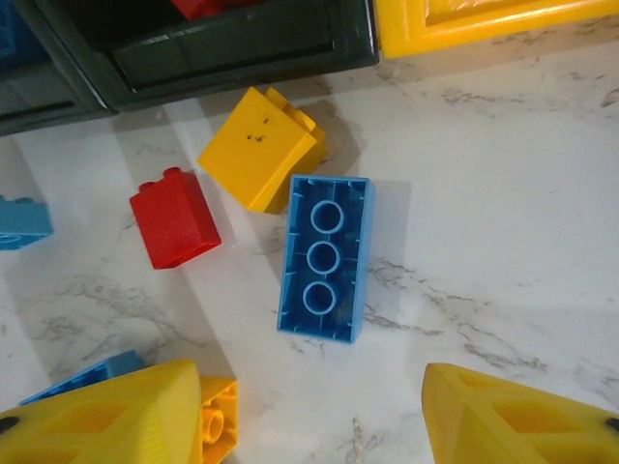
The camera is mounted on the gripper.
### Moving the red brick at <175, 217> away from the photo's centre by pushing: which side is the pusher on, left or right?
Right.

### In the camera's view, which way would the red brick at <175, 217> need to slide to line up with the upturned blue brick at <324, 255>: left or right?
Right.

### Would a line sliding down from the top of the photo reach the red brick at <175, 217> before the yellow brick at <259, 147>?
No.

